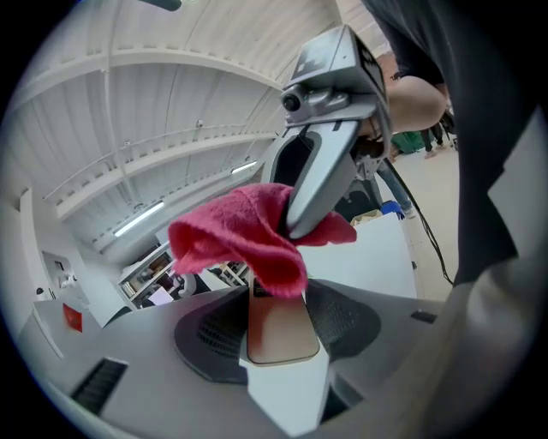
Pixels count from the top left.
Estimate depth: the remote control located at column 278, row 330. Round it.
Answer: 0.06 meters
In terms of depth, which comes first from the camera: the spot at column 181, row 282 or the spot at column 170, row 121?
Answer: The spot at column 181, row 282
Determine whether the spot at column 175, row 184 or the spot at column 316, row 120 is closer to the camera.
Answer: The spot at column 316, row 120
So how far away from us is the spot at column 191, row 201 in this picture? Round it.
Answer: 3.35 meters
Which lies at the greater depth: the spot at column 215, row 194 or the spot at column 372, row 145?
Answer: The spot at column 215, row 194
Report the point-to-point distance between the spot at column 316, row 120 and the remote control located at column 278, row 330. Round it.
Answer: 0.17 meters
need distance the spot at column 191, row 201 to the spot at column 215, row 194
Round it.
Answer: 0.87 meters
